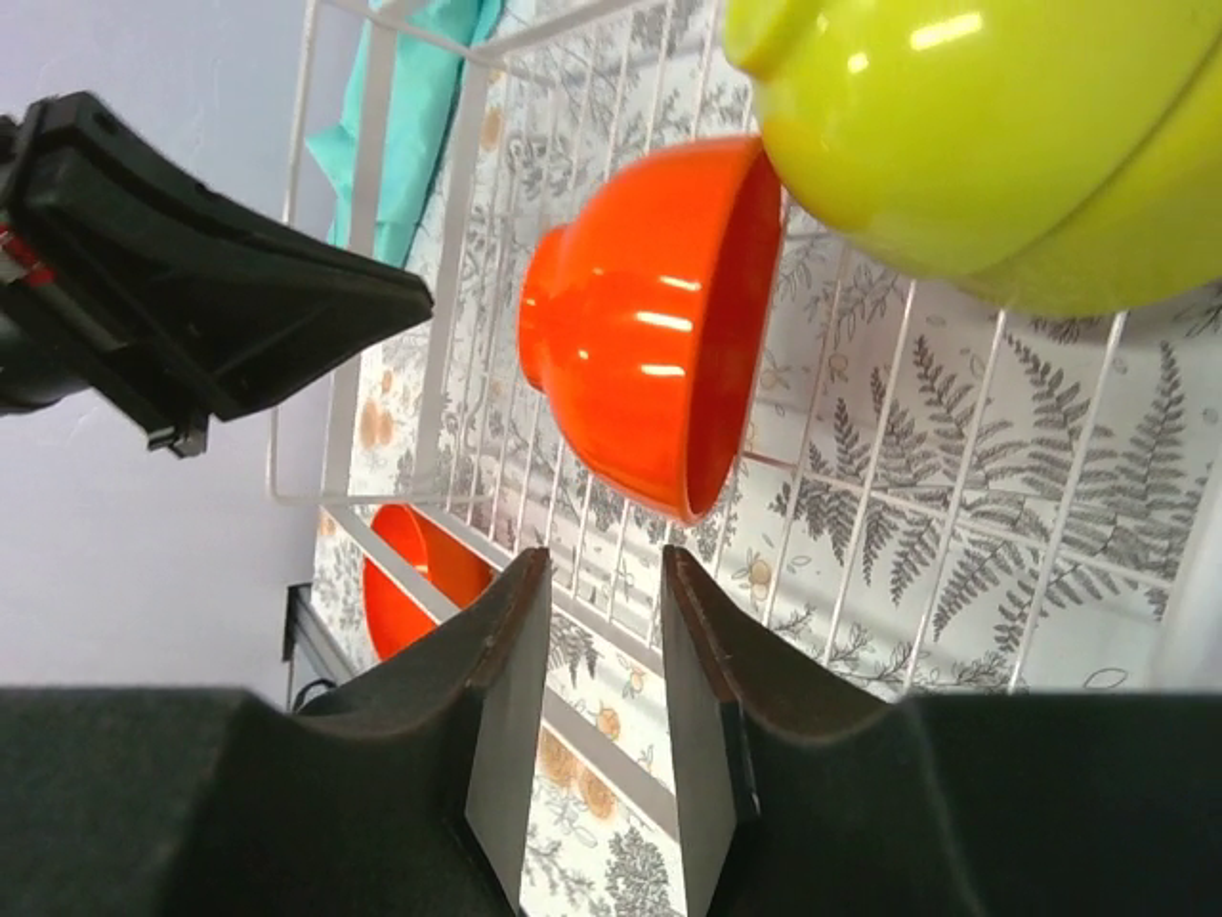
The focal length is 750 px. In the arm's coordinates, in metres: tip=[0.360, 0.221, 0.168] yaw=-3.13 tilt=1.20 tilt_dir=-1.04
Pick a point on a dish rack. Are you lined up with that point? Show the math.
Dish rack: pixel (969, 495)
Going straight down, the gripper lands at: (974, 548)
Offset right in the image ≈ -0.002 m
Offset up in the image ≈ 0.017 m
Image right, in the arm's axes = (cos(yaw), sin(yaw)) = (cos(-3.13), sin(-3.13)) = (-1.000, -0.012)
Image up, in the arm's axes = (-sin(yaw), cos(yaw)) = (0.012, -1.000)
Move = offset right * image right + offset up * image up = -0.002 * (-1.000, -0.012) + 0.017 * (0.012, -1.000) = (0.002, -0.017) m
New position = tip + move = (0.360, 0.221) + (0.002, -0.017) = (0.362, 0.204) m
Distance to move = sqrt(0.002^2 + (-0.017)^2) = 0.017 m
Lined up (within 0.02 m)? 0.017 < 0.02, so yes
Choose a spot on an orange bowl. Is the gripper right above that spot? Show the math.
Orange bowl: pixel (642, 310)
Going straight down, the gripper lands at: (974, 548)
Offset right in the image ≈ -0.010 m
Offset up in the image ≈ 0.057 m
Image right, in the arm's axes = (cos(yaw), sin(yaw)) = (cos(-3.13), sin(-3.13)) = (-1.000, -0.012)
Image up, in the arm's axes = (-sin(yaw), cos(yaw)) = (0.012, -1.000)
Move = offset right * image right + offset up * image up = -0.010 * (-1.000, -0.012) + 0.057 * (0.012, -1.000) = (0.011, -0.057) m
New position = tip + move = (0.360, 0.221) + (0.011, -0.057) = (0.371, 0.164) m
Distance to move = sqrt(0.011^2 + (-0.057)^2) = 0.058 m
Lined up (within 0.02 m)? 0.058 >= 0.02, so no
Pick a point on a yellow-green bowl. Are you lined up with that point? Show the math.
Yellow-green bowl: pixel (1020, 151)
Going straight down, the gripper lands at: (974, 548)
Offset right in the image ≈ 0.065 m
Offset up in the image ≈ 0.072 m
Image right, in the arm's axes = (cos(yaw), sin(yaw)) = (cos(-3.13), sin(-3.13)) = (-1.000, -0.012)
Image up, in the arm's axes = (-sin(yaw), cos(yaw)) = (0.012, -1.000)
Move = offset right * image right + offset up * image up = 0.065 * (-1.000, -0.012) + 0.072 * (0.012, -1.000) = (-0.064, -0.073) m
New position = tip + move = (0.360, 0.221) + (-0.064, -0.073) = (0.296, 0.148) m
Distance to move = sqrt((-0.064)^2 + (-0.073)^2) = 0.097 m
Lined up (within 0.02 m)? 0.097 >= 0.02, so no
